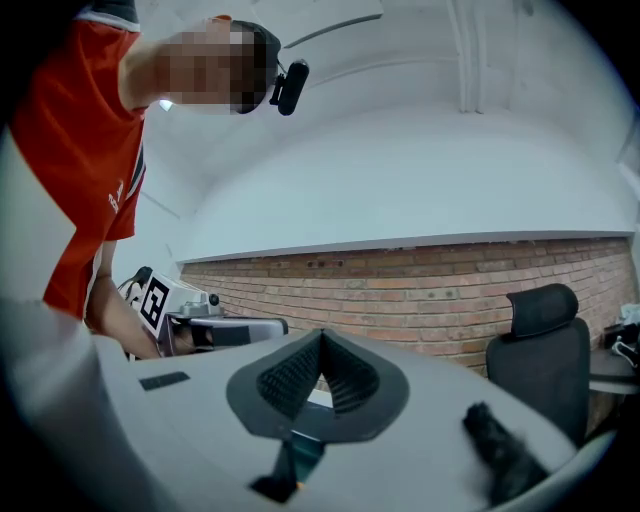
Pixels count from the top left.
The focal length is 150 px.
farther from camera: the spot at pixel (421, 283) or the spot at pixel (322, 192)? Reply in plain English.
That would be the spot at pixel (322, 192).
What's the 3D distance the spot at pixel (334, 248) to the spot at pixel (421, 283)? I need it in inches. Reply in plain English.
The distance is about 17.9 inches.
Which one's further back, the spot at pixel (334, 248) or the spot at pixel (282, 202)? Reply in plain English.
My answer is the spot at pixel (282, 202).
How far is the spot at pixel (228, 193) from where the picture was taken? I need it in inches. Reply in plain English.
Around 66.3 inches.
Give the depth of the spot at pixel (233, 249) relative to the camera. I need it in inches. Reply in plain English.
Around 42.5 inches.
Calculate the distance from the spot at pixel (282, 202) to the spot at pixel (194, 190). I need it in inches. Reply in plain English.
Estimated: 97.5 inches.
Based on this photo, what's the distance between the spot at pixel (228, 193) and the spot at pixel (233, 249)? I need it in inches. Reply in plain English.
About 42.9 inches apart.
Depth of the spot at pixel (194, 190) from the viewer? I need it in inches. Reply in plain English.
About 85.4 inches from the camera.
